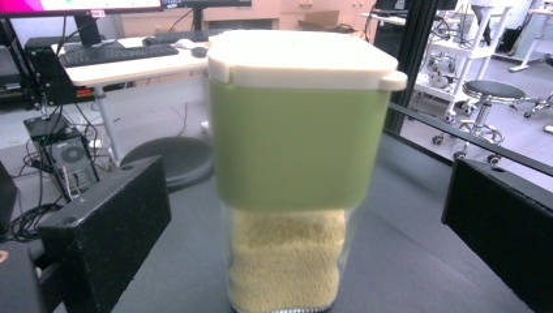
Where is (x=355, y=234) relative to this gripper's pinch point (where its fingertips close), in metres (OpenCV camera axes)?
(0.096, 0.096, 0.268)

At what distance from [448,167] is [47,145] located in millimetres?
1413

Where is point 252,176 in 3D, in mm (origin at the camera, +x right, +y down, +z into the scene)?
(-8, 7, 95)

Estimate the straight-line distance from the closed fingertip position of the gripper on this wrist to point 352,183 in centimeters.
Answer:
2.1

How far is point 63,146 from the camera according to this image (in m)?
1.191

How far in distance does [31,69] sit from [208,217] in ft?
7.847

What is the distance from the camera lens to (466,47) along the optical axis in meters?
2.119

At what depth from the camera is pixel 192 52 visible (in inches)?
47.19

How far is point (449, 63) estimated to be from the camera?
2.659m

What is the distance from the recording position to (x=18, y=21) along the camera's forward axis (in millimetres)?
2060

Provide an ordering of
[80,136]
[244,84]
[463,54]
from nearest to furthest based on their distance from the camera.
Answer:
[244,84] < [80,136] < [463,54]

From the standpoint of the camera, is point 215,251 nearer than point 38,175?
Yes

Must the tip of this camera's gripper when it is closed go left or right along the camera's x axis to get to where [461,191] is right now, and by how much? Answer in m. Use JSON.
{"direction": "right", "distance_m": 0.047}

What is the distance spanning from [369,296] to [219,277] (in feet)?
0.549

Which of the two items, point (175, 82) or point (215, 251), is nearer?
point (215, 251)

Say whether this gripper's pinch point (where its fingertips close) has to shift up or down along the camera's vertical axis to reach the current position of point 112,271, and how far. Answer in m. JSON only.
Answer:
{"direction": "down", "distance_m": 0.019}

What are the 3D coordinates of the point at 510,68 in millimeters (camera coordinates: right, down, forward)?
(3307, -1255, 3974)

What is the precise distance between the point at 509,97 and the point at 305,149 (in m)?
2.044

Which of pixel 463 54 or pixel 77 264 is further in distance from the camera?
pixel 463 54

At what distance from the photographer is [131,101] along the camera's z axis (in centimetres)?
140.8

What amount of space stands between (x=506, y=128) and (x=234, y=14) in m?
2.394

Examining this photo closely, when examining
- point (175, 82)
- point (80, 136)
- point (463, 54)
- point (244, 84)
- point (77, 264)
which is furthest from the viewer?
point (463, 54)

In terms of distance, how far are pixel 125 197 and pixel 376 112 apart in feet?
0.249

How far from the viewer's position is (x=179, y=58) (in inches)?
45.68

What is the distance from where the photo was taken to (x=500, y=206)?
0.237 feet

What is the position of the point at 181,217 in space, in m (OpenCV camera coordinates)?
(-0.134, 0.085, 0.398)

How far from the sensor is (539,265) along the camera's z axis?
62 mm
